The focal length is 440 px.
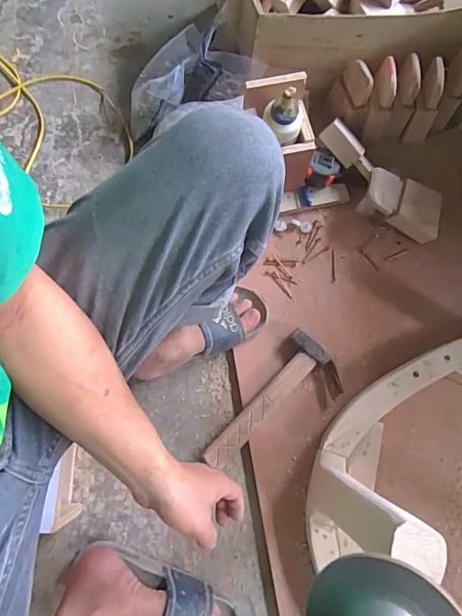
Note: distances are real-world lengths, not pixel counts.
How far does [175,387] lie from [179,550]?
0.789 ft

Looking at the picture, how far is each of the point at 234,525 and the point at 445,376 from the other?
0.407 metres

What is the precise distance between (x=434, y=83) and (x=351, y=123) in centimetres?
15.1

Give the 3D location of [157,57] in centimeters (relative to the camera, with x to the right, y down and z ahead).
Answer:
(-14.8, -50.4, 83.7)

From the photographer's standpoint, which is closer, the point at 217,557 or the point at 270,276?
the point at 217,557

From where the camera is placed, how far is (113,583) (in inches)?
23.06

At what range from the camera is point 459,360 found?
71.5 cm

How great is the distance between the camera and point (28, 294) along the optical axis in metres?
0.360

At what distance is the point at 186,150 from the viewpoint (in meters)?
0.337

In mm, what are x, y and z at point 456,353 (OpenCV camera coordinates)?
(360, 70, 717)

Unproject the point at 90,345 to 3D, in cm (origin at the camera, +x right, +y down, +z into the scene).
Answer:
(-12.8, 3.3, 39.7)

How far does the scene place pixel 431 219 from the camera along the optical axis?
2.529ft

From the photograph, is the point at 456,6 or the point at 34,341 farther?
the point at 456,6

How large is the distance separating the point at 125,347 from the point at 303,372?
0.368m

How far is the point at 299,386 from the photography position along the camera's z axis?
74.4 cm

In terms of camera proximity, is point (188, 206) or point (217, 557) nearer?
point (188, 206)

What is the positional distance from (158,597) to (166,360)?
0.309 meters

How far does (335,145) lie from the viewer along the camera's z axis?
2.546ft

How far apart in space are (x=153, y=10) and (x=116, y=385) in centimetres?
94.6

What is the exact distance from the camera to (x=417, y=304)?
2.550 feet

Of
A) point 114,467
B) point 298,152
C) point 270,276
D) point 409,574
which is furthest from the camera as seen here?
point 270,276

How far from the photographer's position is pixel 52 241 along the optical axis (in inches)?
15.84

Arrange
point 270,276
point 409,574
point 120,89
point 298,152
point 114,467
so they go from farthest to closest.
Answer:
point 120,89
point 270,276
point 298,152
point 114,467
point 409,574
